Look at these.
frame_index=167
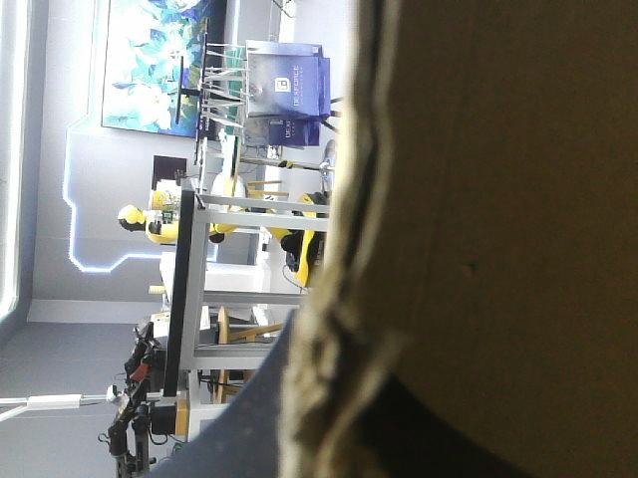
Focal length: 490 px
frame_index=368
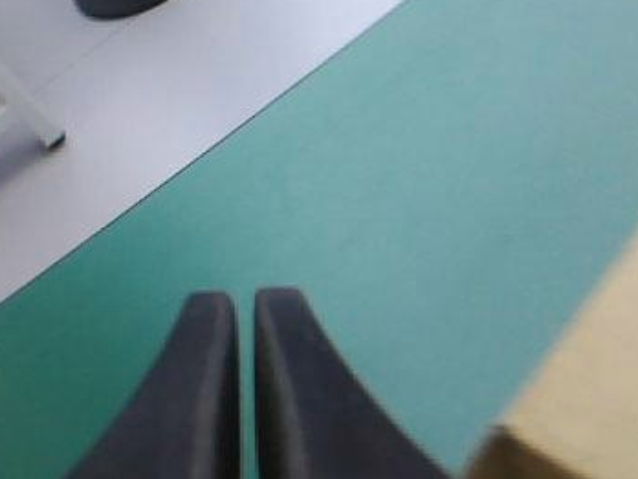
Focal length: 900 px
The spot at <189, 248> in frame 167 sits 7 feet from the camera.
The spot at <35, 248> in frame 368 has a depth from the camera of 6 feet.
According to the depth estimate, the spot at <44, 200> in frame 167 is 20 feet from the camera.
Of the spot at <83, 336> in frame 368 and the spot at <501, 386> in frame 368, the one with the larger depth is the spot at <83, 336> in frame 368.
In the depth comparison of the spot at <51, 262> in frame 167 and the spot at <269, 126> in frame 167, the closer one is the spot at <269, 126> in frame 167.
